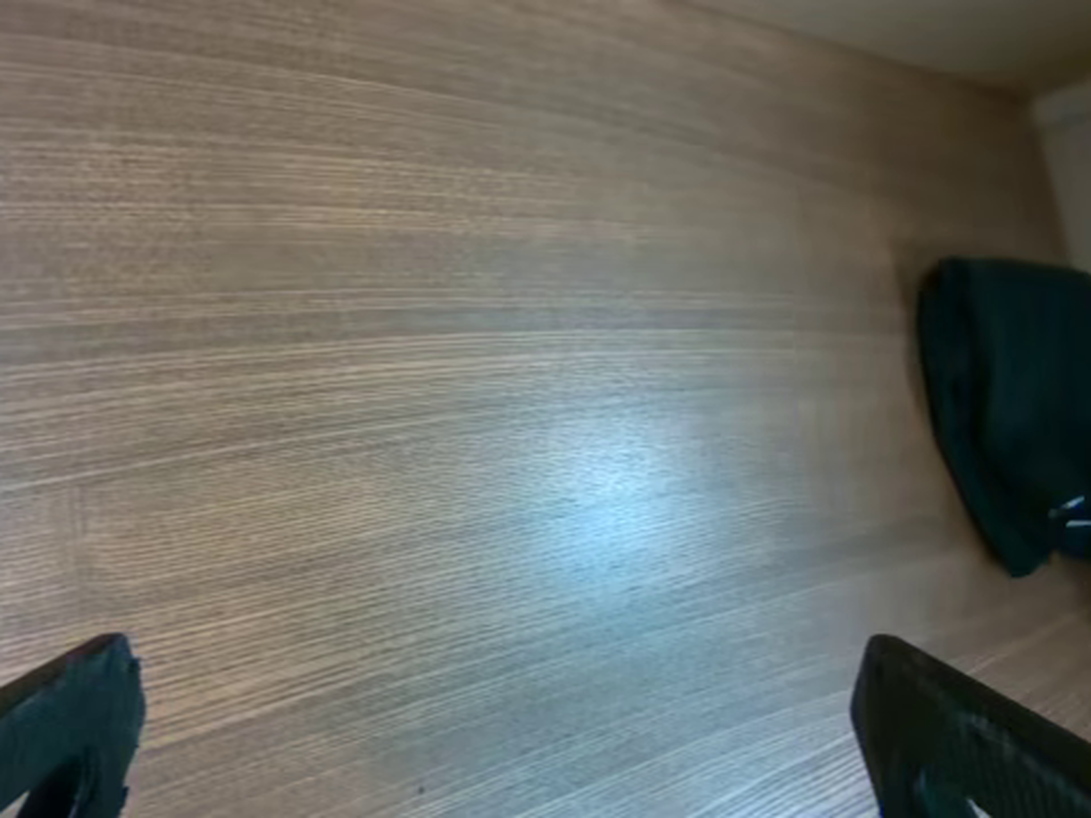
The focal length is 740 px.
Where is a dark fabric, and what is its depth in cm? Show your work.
Location: (1051, 430)
Endpoints: (983, 261), (1090, 516)
Apparent size = √((1090 - 983)² + (516 - 261)²) = 277 px
Physical size ≈ 21.9 cm
Distance = focal length · physical size / apparent size = 740 · 21.9 / 277 = 58.5 cm
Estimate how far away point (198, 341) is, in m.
0.31
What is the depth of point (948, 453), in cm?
57.5
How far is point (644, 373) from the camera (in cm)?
43.4
